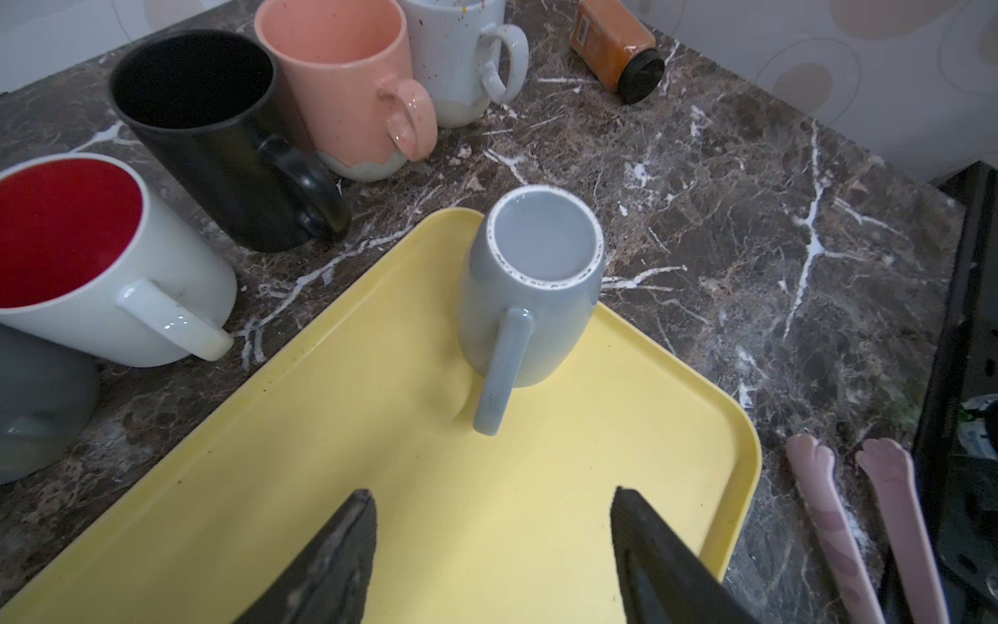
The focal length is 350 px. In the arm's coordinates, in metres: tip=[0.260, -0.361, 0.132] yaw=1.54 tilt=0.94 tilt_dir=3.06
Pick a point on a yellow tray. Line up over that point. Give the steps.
Yellow tray: pixel (355, 412)
Spot straight below the gripper: (475, 508)
Error right in the image ≈ -0.075 m
Error up in the image ≈ 0.050 m
Image right, in the arm's axes = (cos(yaw), sin(yaw)) = (cos(1.54), sin(1.54)) = (0.031, 1.000)
Image up, in the arm's axes = (-sin(yaw), cos(yaw)) = (-1.000, 0.031)
Move = error right * image right + error up * image up = -0.075 * (0.031, 1.000) + 0.050 * (-1.000, 0.031) = (-0.052, -0.073) m
New position = tip + move = (0.260, -0.361) + (-0.052, -0.073) = (0.208, -0.434) m
Distance to move = sqrt((-0.052)^2 + (-0.073)^2) = 0.090 m
Lined up already (within 0.02 m)? 0.090 >= 0.02, so no
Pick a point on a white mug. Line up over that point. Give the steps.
White mug: pixel (459, 31)
Spot straight below the gripper: (475, 508)
Error right in the image ≈ -0.020 m
Error up in the image ≈ 0.277 m
Image right, in the arm's axes = (cos(yaw), sin(yaw)) = (cos(1.54), sin(1.54)) = (0.031, 1.000)
Image up, in the arm's axes = (-sin(yaw), cos(yaw)) = (-1.000, 0.031)
Move = error right * image right + error up * image up = -0.020 * (0.031, 1.000) + 0.277 * (-1.000, 0.031) = (-0.278, -0.011) m
New position = tip + move = (0.260, -0.361) + (-0.278, -0.011) = (-0.018, -0.372) m
Distance to move = sqrt((-0.278)^2 + (-0.011)^2) = 0.278 m
Lined up already (within 0.02 m)? 0.278 >= 0.02, so no
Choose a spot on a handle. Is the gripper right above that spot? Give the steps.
Handle: pixel (140, 297)
Spot straight below the gripper: (475, 508)
Error right in the image ≈ -0.162 m
Error up in the image ≈ 0.084 m
Image right, in the arm's axes = (cos(yaw), sin(yaw)) = (cos(1.54), sin(1.54)) = (0.031, 1.000)
Image up, in the arm's axes = (-sin(yaw), cos(yaw)) = (-1.000, 0.031)
Move = error right * image right + error up * image up = -0.162 * (0.031, 1.000) + 0.084 * (-1.000, 0.031) = (-0.089, -0.159) m
New position = tip + move = (0.260, -0.361) + (-0.089, -0.159) = (0.171, -0.520) m
Distance to move = sqrt((-0.089)^2 + (-0.159)^2) = 0.182 m
Lined up (within 0.02 m)? 0.182 >= 0.02, so no
